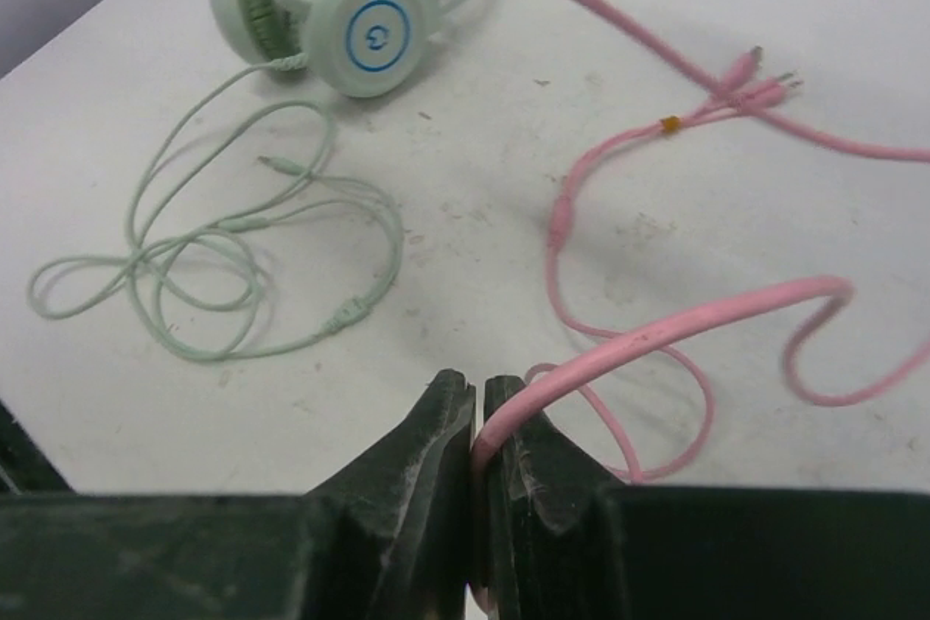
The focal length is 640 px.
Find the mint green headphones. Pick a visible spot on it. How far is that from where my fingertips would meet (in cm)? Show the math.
Where the fingertips would meet: pixel (477, 383), depth ≈ 14.9 cm
Mint green headphones: pixel (341, 19), depth ≈ 43.4 cm
Forward = object depth - fingertip depth = 43.4 - 14.9 = 28.5 cm
Right of the fingertips ≈ -9.9 cm
Down from the fingertips ≈ -21.3 cm
Straight-line distance = sqrt(forward^2 + right^2 + down^2) = sqrt(28.5^2 + (-9.9)^2 + (-21.3)^2) = 36.9 cm
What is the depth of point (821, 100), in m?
0.44
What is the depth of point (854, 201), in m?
0.40
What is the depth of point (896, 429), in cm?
33.5
